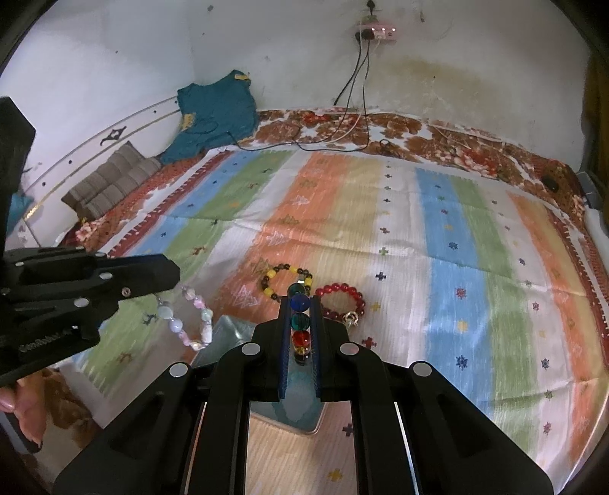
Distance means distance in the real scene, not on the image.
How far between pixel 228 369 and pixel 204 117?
3.533ft

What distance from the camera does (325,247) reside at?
40.0 centimetres

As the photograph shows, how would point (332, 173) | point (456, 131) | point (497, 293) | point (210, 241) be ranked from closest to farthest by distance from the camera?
point (497, 293), point (210, 241), point (332, 173), point (456, 131)

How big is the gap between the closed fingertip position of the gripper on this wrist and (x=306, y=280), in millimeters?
223

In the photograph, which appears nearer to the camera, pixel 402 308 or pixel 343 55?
pixel 402 308

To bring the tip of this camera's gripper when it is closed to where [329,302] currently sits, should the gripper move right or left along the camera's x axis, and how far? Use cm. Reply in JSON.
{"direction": "right", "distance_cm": 3.5}

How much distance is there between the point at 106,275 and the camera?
0.08 metres

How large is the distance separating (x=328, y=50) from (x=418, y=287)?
983 millimetres

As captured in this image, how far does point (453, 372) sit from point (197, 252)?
45.8 cm

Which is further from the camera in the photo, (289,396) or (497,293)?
(497,293)

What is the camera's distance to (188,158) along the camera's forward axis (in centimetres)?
77.2

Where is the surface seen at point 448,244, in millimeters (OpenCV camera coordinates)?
(274, -9, 384)

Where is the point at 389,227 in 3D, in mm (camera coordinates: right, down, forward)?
(164, -41, 424)

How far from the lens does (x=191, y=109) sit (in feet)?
2.92

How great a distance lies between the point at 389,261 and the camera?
1.191 ft

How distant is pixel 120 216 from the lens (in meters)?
0.53

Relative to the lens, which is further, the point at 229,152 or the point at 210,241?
the point at 229,152

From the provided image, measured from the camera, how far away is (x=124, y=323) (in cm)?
29.0

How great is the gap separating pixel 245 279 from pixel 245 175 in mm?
368

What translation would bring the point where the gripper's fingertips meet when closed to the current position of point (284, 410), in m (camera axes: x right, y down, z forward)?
(-0.023, 0.144, 0.086)

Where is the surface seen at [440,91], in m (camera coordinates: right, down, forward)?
(0.557, -0.639, 0.672)

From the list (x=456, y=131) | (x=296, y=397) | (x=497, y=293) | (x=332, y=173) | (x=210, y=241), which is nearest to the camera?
(x=296, y=397)

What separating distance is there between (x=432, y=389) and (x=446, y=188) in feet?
2.02

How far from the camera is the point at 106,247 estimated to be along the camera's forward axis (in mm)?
430

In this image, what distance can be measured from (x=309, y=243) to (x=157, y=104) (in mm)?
1069

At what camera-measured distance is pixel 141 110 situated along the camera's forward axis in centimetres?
73.3

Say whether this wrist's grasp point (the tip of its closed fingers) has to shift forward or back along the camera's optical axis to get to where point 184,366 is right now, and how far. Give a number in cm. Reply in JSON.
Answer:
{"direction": "back", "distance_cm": 6.5}
